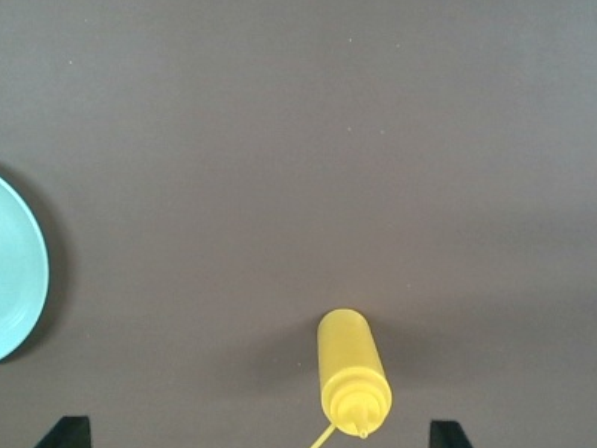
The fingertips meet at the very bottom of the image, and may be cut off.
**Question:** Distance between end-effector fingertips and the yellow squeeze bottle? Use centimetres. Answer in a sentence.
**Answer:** It measures 23.1 cm.

